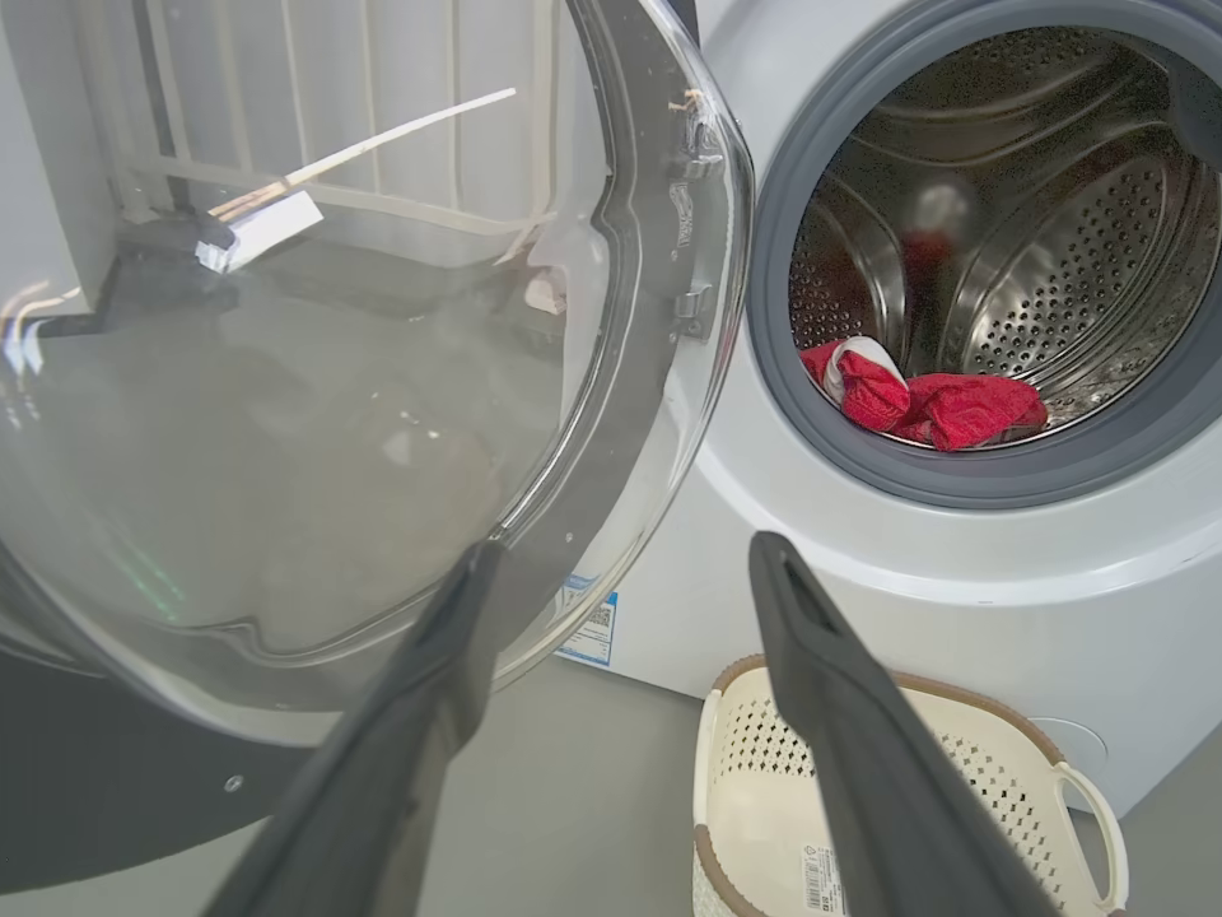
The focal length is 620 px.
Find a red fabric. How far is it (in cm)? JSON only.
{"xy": [968, 409], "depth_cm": 49.7}
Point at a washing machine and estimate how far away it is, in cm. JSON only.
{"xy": [1125, 186], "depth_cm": 61.0}
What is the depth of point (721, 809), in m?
0.56
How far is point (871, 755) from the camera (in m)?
0.07
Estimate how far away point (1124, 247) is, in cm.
63.7
